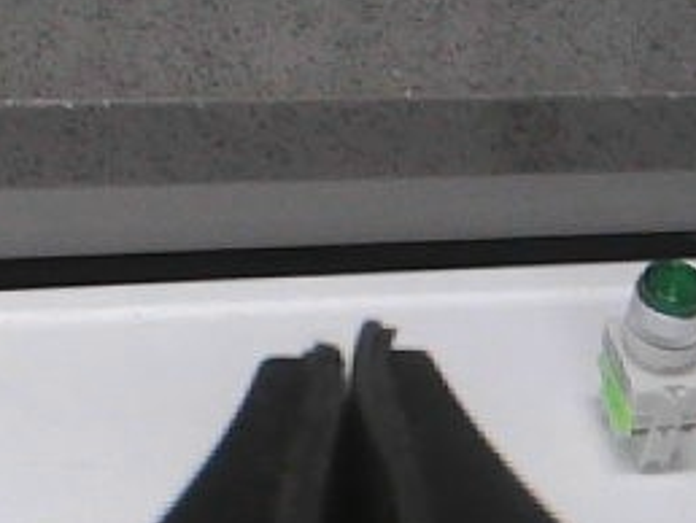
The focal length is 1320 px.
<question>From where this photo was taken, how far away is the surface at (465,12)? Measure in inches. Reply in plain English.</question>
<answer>From the viewpoint of this photo, the surface at (465,12) is 22.0 inches away.</answer>
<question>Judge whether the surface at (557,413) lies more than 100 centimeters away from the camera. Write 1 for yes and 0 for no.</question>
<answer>0</answer>
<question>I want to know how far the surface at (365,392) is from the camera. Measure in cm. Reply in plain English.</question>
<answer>The surface at (365,392) lies at roughly 11.3 centimeters from the camera.</answer>
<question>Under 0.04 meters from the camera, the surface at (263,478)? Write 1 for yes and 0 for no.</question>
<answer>0</answer>
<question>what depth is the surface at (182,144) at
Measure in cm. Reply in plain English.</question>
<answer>Measured from the camera, the surface at (182,144) is 50.3 centimeters away.</answer>
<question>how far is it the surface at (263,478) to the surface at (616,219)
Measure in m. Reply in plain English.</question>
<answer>The distance of the surface at (263,478) from the surface at (616,219) is about 0.502 meters.</answer>
